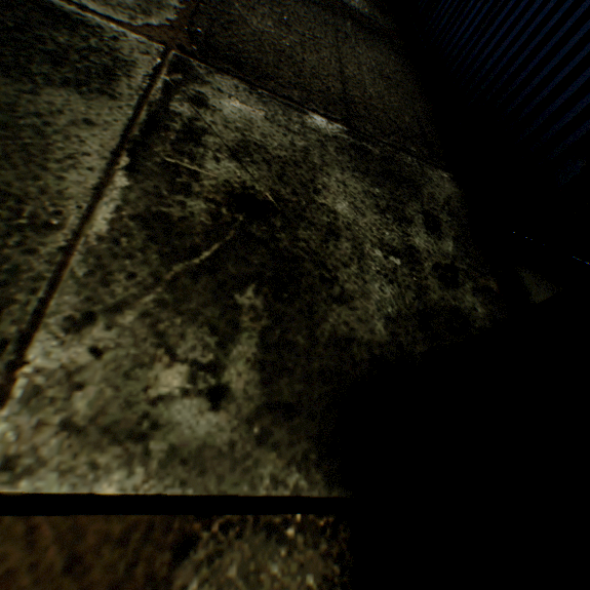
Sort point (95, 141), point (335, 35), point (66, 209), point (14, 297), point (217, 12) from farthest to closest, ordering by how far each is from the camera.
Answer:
point (335, 35) > point (217, 12) > point (95, 141) > point (66, 209) > point (14, 297)

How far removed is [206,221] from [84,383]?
4.52ft

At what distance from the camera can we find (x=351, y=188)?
139 inches

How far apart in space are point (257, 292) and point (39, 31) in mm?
2980

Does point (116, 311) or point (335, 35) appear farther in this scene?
point (335, 35)

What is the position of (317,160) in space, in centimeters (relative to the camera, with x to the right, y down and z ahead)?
(25, -144, 356)

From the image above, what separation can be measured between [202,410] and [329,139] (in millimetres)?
3375

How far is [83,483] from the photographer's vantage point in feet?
4.75

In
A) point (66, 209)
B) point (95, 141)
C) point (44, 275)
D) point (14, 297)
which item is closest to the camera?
point (14, 297)

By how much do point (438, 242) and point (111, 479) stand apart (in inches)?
140

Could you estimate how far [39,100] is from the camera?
251 cm

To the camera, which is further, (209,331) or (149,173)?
(149,173)

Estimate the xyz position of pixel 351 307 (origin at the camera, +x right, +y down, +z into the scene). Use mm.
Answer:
(460, 102, 2630)

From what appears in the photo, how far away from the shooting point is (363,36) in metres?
6.51

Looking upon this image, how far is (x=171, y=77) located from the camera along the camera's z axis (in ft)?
10.9

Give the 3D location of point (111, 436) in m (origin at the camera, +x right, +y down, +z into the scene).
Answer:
(-0.88, 0.68, 1.58)

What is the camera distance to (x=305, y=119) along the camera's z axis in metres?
3.92

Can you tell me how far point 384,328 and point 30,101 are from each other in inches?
124

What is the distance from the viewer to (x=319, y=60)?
5022mm

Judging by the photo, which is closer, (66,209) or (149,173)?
(66,209)

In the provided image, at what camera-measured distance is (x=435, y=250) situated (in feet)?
11.6

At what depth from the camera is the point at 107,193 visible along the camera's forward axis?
230 centimetres

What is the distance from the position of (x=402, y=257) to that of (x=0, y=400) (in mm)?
3098
